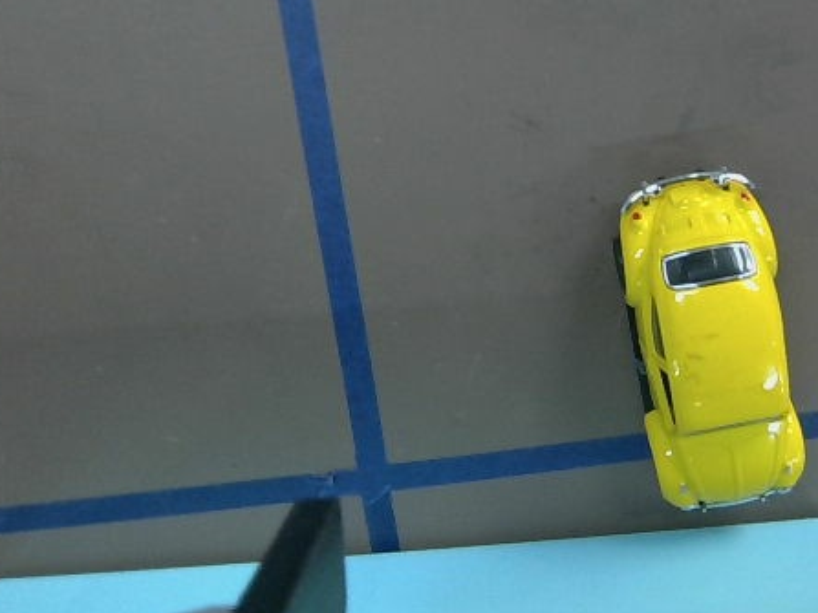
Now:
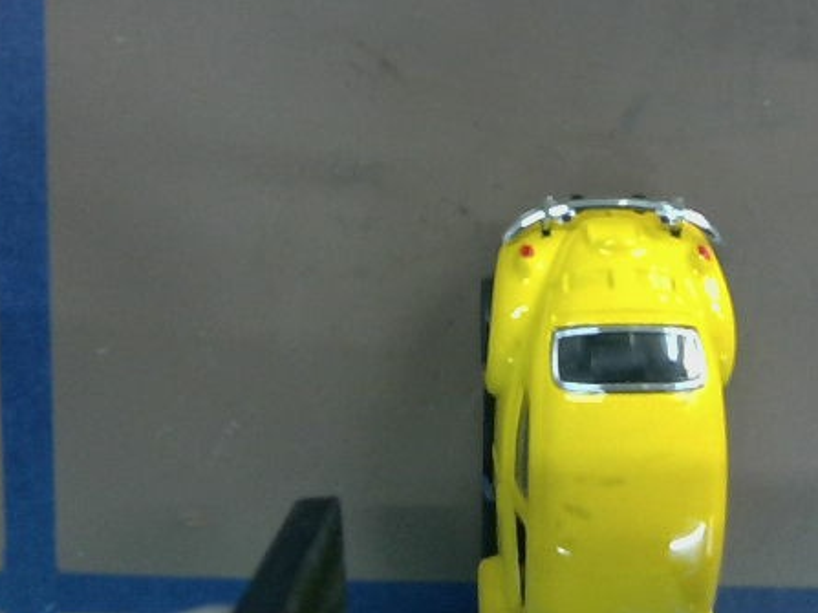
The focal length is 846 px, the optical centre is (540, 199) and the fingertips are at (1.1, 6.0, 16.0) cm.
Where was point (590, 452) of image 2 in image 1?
[695, 321]
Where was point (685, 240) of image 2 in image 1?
[732, 191]
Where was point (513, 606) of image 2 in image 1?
[669, 428]
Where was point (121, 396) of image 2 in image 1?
[410, 349]
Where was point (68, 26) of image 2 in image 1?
[348, 139]
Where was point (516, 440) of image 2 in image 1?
[652, 327]
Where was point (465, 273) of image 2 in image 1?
[601, 237]
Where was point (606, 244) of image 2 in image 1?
[684, 202]
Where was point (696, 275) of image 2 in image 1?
[742, 211]
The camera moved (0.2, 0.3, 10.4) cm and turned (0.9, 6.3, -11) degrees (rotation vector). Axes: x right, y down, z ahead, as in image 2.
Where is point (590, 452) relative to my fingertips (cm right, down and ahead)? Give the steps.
In image 1: (695, 321)
Lens distortion: small
Without the rotation = (695, 321) rotated by (-0.9, -6.3, 11) degrees = (574, 351)
Disparity in y = 351 - 452 = -101 px
Pixels from centre = 351 - 199 = 152 px
Depth = (focal length * move down - pixels from centre * move ahead) / disparity = (846 * 0.3 - 152 * 10.4) / (-101) = (253.8 - 1580.8) / (-101) = -1327 / (-101) = 13.1 cm
Right of the camera = (x - centre x) * depth / focal length = (590 - 540) * 13.1 / 846 = 0.8 cm
Down from the camera = (y - centre y) * depth / focal length = (452 - 199) * 13.1 / 846 = 3.9 cm
Offset = (right, down, depth) - fingertips = (0.8, 3.9, 13.1) - (1.1, 6.0, 16.0) = (-0.3, -2.1, -2.9) cm
Between the fingers? no
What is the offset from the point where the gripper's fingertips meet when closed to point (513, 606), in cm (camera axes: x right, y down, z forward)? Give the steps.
In image 1: (669, 428)
Lens distortion: small
Without the rotation = (669, 428) rotated by (-0.9, -6.3, 11) degrees = (529, 452)
Disparity in y = 452 - 606 = -154 px
Pixels from centre = 452 - 199 = 253 px
Depth = (focal length * move down - pixels from centre * move ahead) / disparity = (846 * 0.3 - 253 * 10.4) / (-154) = (253.8 - 2631.2) / (-154) = -2377.4 / (-154) = 15.4 cm
Right of the camera = (x - centre x) * depth / focal length = (513 - 540) * 15.4 / 846 = -0.5 cm
Down from the camera = (y - centre y) * depth / focal length = (606 - 199) * 15.4 / 846 = 7.4 cm
Offset = (right, down, depth) - fingertips = (-0.5, 7.4, 15.4) - (1.1, 6.0, 16.0) = (-1.6, 1.4, -0.6) cm
Between the fingers? maybe
